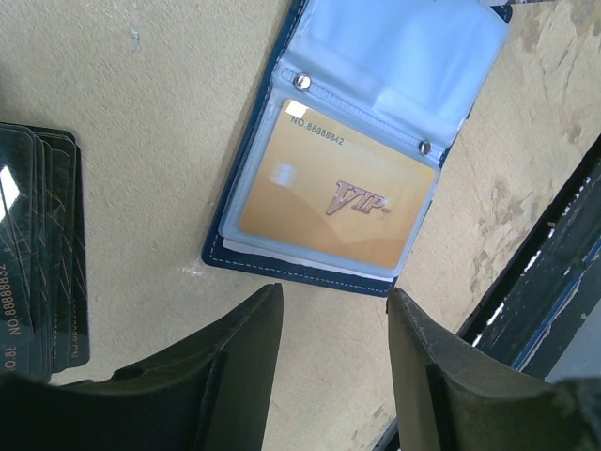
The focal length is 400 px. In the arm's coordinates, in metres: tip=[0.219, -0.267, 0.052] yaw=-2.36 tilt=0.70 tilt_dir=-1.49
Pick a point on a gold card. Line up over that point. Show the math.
Gold card: pixel (339, 190)
Spot straight below the gripper: (299, 262)
Offset right in the picture ~ 0.019 m
Offset up in the picture ~ 0.030 m
Picture right, in the arm's axes = (cos(yaw), sin(yaw)) = (cos(-2.36), sin(-2.36)) = (-0.710, -0.704)
Picture up, in the arm's axes = (-sin(yaw), cos(yaw)) = (0.704, -0.710)
Move = offset right * picture right + offset up * picture up = 0.019 * (-0.710, -0.704) + 0.030 * (0.704, -0.710) = (0.008, -0.035) m
Target = tip + move = (0.219, -0.267) + (0.008, -0.035) = (0.227, -0.302) m
Length of the move = sqrt(0.008**2 + (-0.035)**2) = 0.036 m
Lined up before moving (within 0.02 m)? 0.036 >= 0.02, so no
